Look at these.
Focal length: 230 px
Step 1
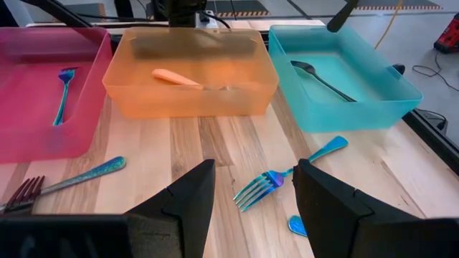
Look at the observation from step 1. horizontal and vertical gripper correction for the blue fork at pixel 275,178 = right by 42 millimeters and down by 100 millimeters
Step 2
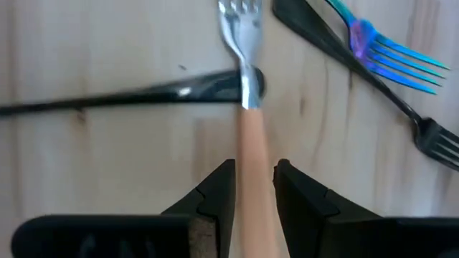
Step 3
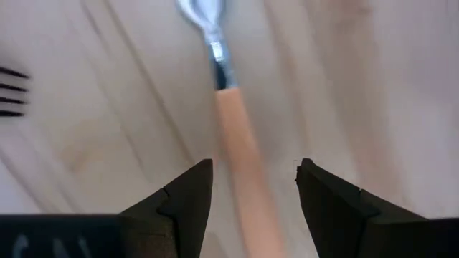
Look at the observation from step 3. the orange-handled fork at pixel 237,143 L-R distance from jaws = left by 8 millimeters
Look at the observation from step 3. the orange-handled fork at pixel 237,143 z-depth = 118 millimeters
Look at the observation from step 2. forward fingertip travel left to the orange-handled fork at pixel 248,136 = 25 millimeters
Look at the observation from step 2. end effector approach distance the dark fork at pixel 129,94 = 12 millimeters
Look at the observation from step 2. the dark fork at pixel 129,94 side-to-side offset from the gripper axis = left by 59 millimeters
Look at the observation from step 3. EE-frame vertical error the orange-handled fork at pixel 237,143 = up by 8 millimeters
